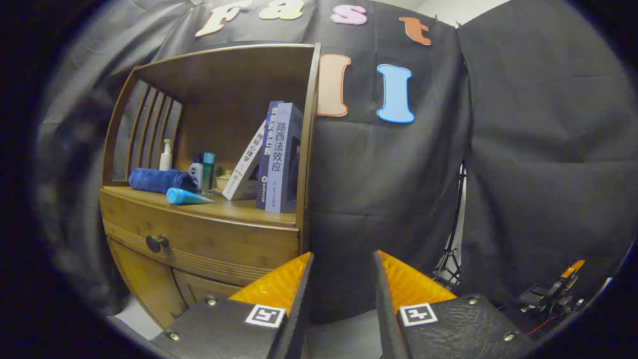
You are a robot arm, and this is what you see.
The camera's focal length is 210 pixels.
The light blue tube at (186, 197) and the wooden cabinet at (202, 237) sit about 0.109 meters from each other.
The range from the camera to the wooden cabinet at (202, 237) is 0.331 meters.
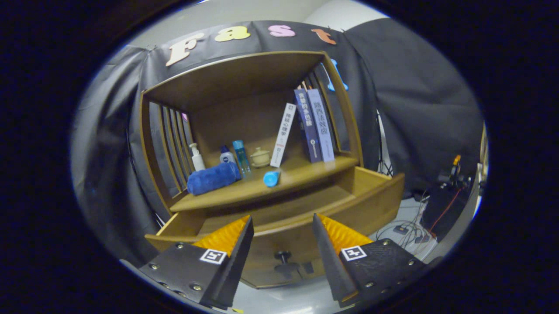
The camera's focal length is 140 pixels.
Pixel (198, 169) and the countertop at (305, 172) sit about 0.419 meters from each other.
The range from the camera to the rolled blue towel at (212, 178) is 0.378 meters.
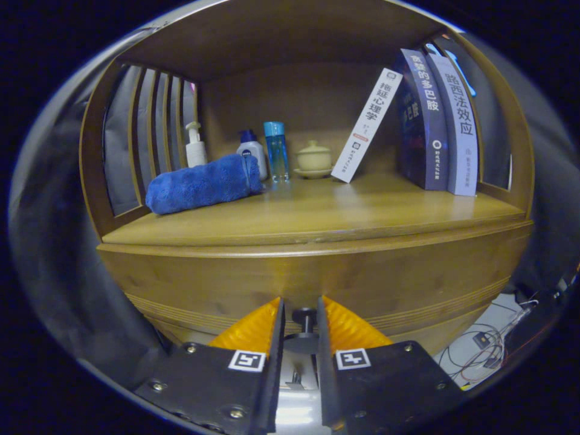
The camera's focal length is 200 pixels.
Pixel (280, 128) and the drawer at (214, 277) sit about 0.338 meters from each other.
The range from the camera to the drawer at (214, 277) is 0.144 meters.
